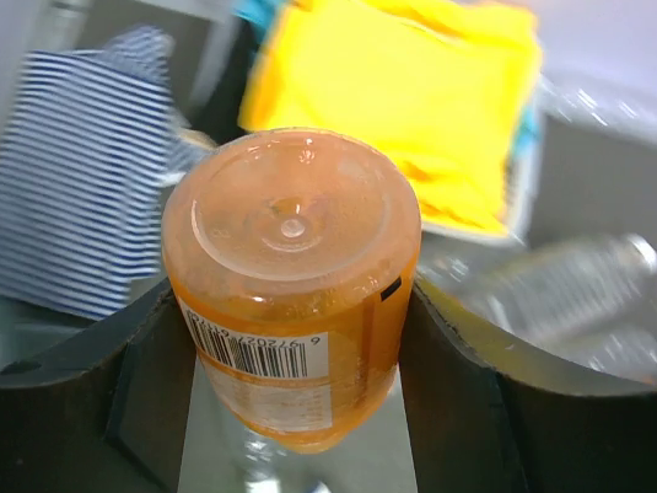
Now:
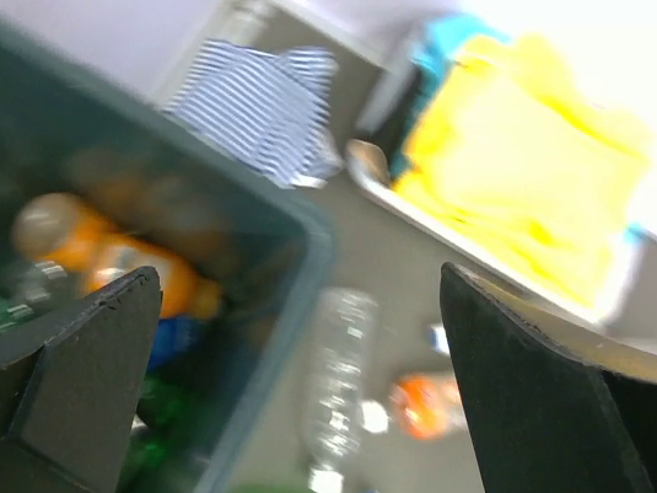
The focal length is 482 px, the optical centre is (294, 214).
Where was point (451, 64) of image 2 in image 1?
[281, 5]
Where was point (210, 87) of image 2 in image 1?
[38, 108]
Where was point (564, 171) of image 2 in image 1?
[439, 88]
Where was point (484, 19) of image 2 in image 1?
out of view
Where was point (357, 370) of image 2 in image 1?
hidden
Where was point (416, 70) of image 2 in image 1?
[243, 24]
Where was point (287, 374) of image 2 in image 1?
[204, 389]
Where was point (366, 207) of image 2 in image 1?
hidden
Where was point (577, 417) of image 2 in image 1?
on the gripper
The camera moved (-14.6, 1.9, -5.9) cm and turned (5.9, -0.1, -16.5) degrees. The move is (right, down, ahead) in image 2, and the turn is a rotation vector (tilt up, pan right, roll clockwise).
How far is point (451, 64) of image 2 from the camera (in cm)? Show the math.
Same point in image 1: (281, 5)
Lens distortion: small
Without the rotation = (281, 5) rotated by (-5.9, 0.1, 16.5) degrees = (333, 66)
Parallax in x = 333 − 451 = -118 px
Pixels from centre = 333 − 294 = 39 px
Depth = (focal length × move right − pixels from centre × move ahead) ÷ parallax = (482 × (-14.6) − 39 × (-5.9)) ÷ (-118) = (-7037.2 − (-230.1)) ÷ (-118) = -6807.1 ÷ (-118) = 57.7 cm
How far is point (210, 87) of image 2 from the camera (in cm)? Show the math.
Same point in image 1: (38, 108)
Lens distortion: small
Without the rotation = (38, 108) rotated by (-5.9, 0.1, 16.5) degrees = (78, 92)
Parallax in x = 78 − 210 = -132 px
Pixels from centre = 78 − 294 = -216 px
Depth = (focal length × move right − pixels from centre × move ahead) ÷ parallax = (482 × (-14.6) − (-216) × (-5.9)) ÷ (-132) = (-7037.2 − 1274.4) ÷ (-132) = -8311.6 ÷ (-132) = 63.0 cm
